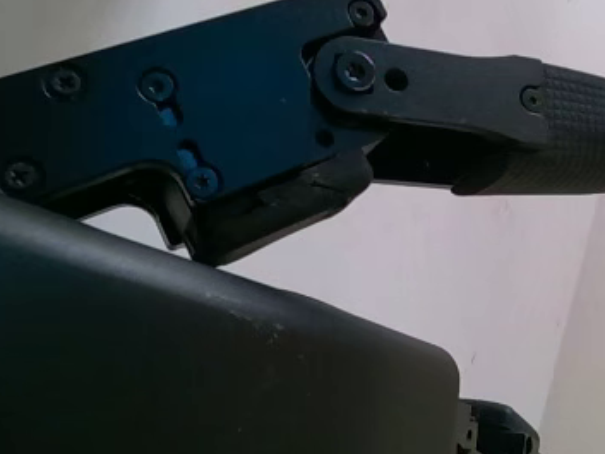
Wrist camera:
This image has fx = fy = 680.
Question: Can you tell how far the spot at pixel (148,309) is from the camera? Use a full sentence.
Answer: The depth of the spot at pixel (148,309) is 6.6 centimetres.

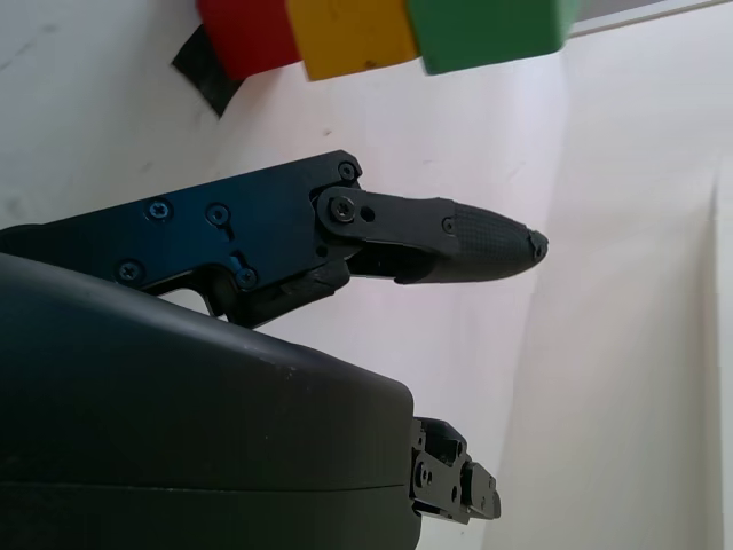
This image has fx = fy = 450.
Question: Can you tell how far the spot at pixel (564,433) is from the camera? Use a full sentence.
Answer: The depth of the spot at pixel (564,433) is 64.2 centimetres.

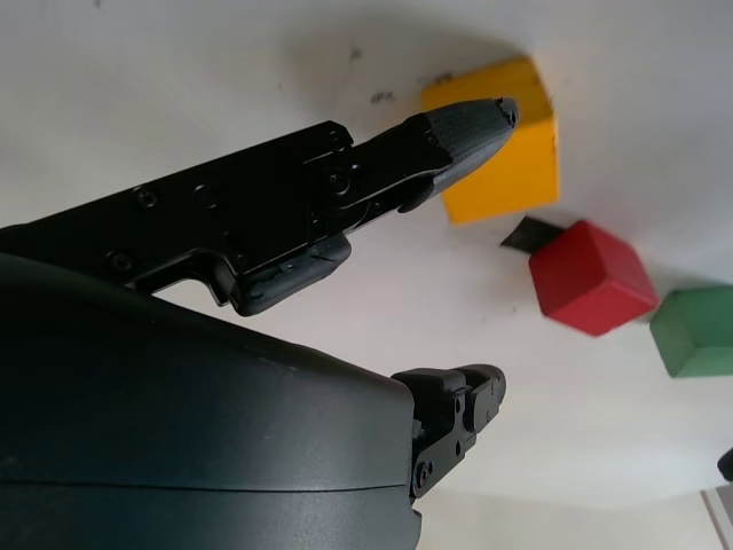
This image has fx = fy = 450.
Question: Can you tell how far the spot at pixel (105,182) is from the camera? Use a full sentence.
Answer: The depth of the spot at pixel (105,182) is 25.4 centimetres.

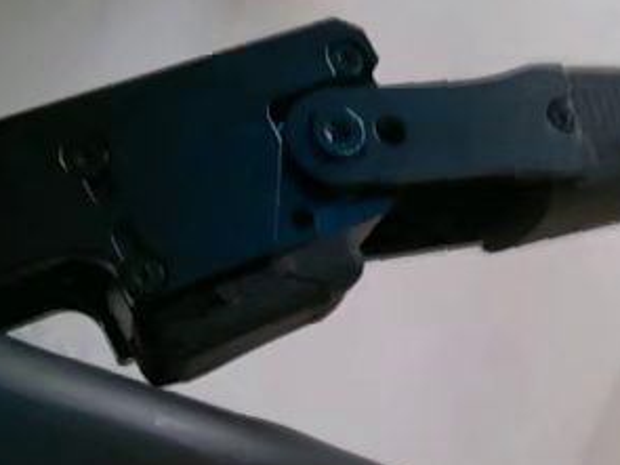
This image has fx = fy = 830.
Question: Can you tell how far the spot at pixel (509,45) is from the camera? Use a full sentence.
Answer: The depth of the spot at pixel (509,45) is 41.7 centimetres.

